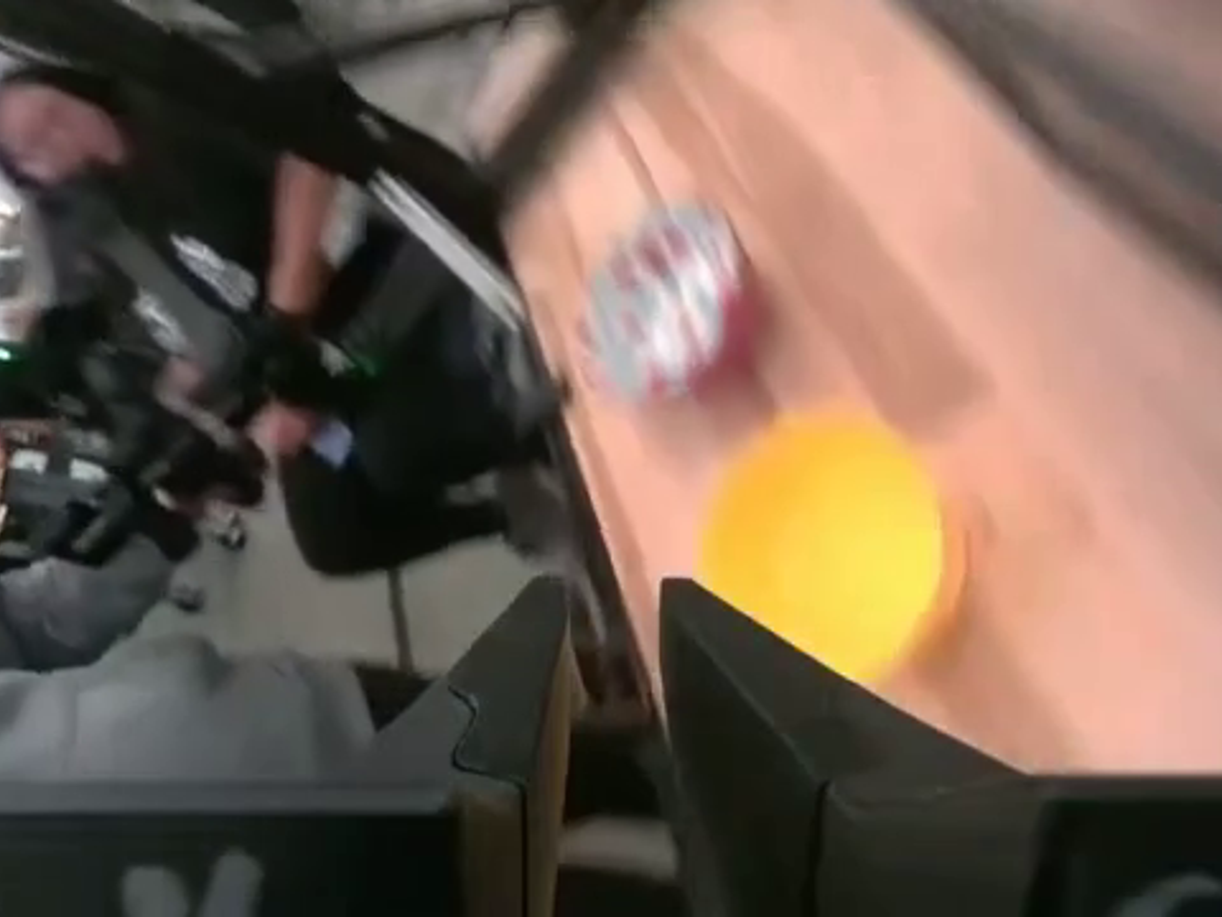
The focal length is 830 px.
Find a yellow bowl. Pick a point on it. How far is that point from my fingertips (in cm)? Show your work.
Where the fingertips would meet: pixel (612, 604), depth ≈ 10.9 cm
Yellow bowl: pixel (826, 546), depth ≈ 35.6 cm
Ahead = object depth - fingertip depth = 35.6 - 10.9 = 24.7 cm
Right of the fingertips ≈ 11.6 cm
Down from the fingertips ≈ 1.7 cm
Straight-line distance = sqrt(ahead^2 + right^2 + down^2) = sqrt(24.7^2 + 11.6^2 + 1.7^2) = 27.3 cm
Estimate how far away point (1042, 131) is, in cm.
35.2
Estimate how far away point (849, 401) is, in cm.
39.8
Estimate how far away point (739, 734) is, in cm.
7.6
